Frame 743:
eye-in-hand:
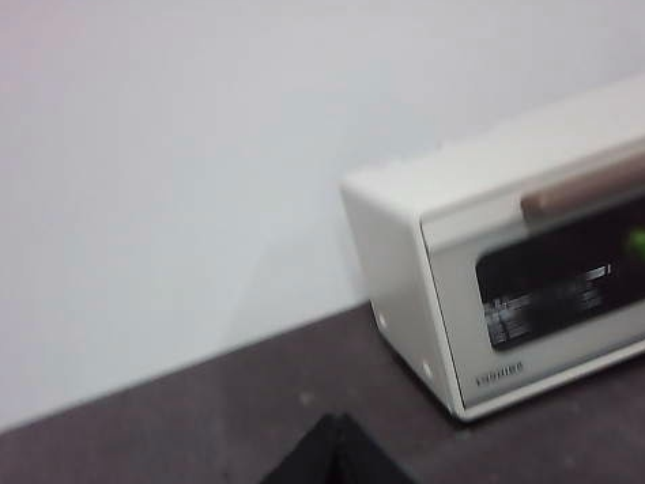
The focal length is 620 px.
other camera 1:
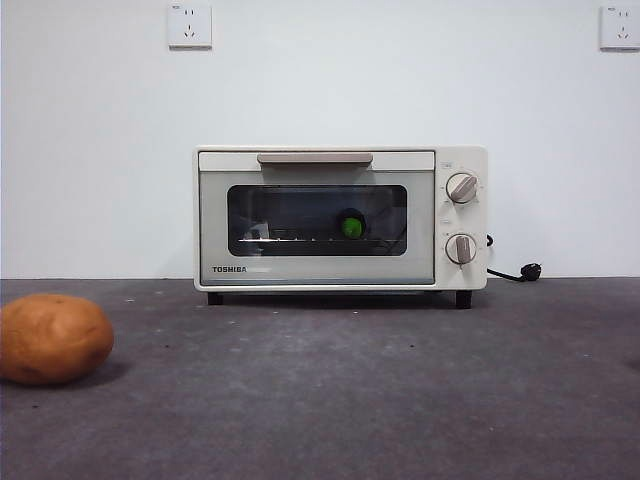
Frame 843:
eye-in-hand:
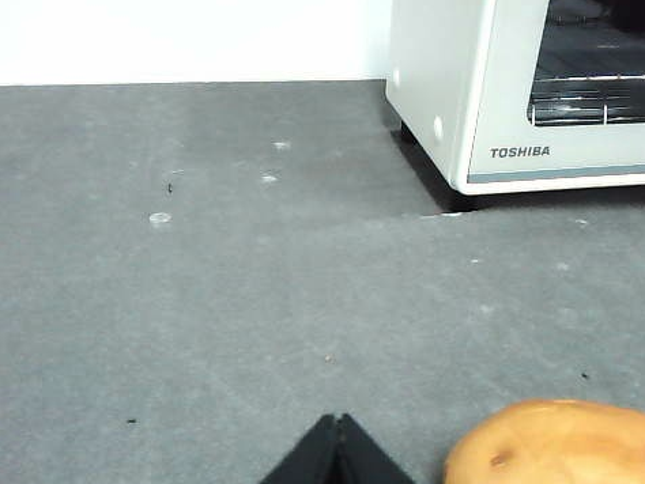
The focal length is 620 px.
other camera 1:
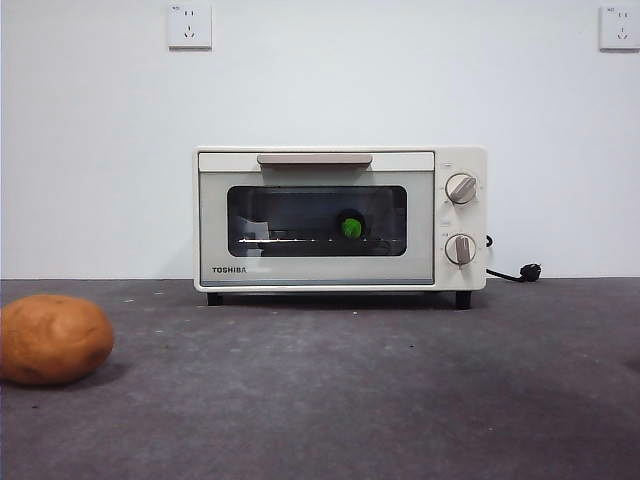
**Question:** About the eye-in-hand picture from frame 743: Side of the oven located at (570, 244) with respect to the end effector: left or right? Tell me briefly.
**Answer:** Right, that's it.

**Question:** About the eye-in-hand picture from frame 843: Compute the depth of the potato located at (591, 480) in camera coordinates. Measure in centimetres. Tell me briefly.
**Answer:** Roughly 19.3 cm from the viewpoint.

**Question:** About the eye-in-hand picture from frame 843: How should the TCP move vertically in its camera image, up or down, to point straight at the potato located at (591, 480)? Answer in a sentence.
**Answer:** Camera frame says down.

